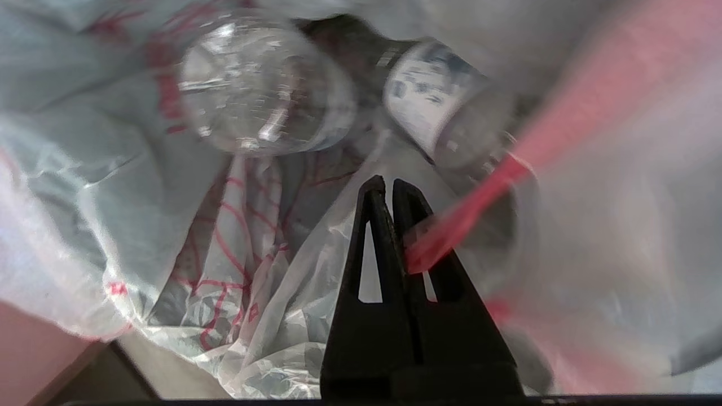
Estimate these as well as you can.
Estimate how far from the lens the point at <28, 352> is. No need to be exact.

approx. 55cm

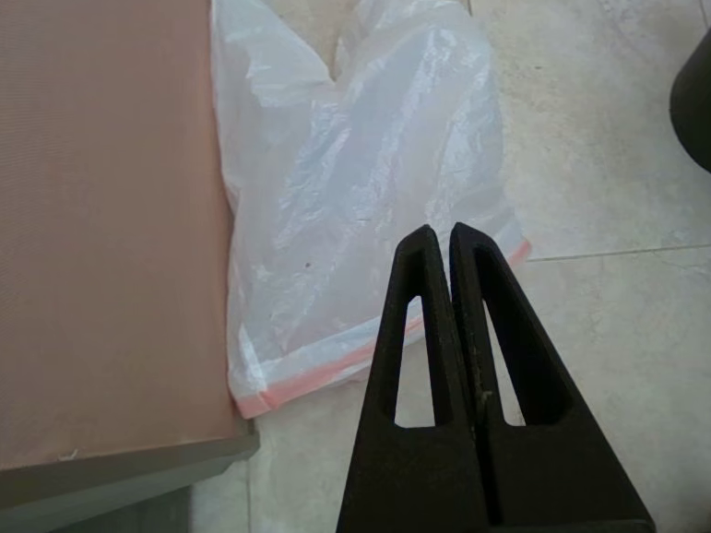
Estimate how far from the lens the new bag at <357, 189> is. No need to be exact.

approx. 59cm

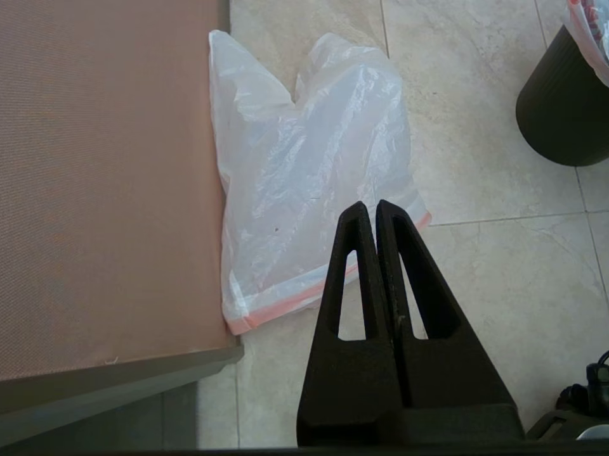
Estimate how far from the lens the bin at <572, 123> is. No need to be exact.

approx. 60cm

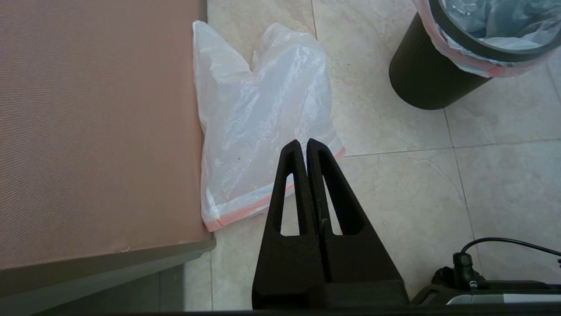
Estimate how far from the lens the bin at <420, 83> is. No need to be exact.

approx. 67cm

